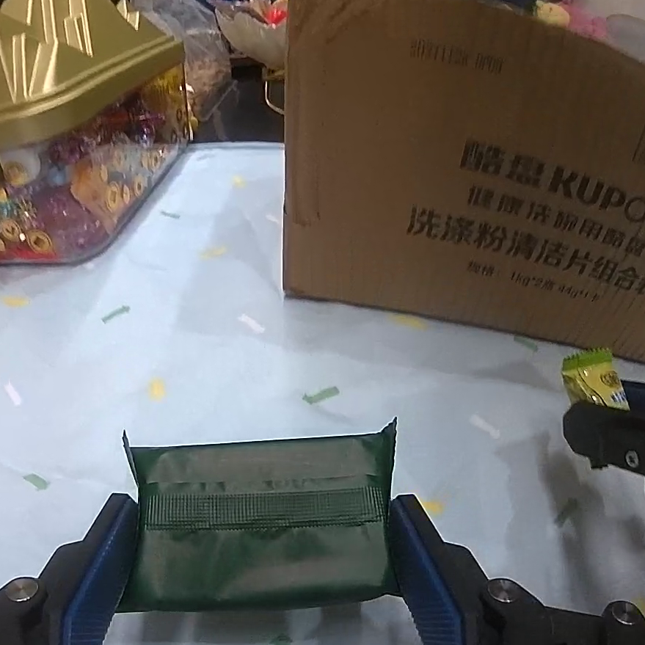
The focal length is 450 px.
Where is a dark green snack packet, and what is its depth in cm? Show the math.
Position in the image: (265, 524)
Edge pixels: (139, 523), (387, 513)
Apparent span = √((387 - 139)² + (523 - 513)²) = 248 px
Physical span ≈ 6.3 cm
Depth = focal length · physical span / apparent span = 450 · 6.3 / 248 = 11.4 cm
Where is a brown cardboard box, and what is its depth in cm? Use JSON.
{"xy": [489, 166], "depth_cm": 13.9}
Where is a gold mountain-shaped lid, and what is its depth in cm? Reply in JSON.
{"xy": [56, 53], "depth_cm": 17.3}
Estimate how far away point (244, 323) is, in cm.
20.7
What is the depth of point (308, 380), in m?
0.185
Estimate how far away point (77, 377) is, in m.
0.189
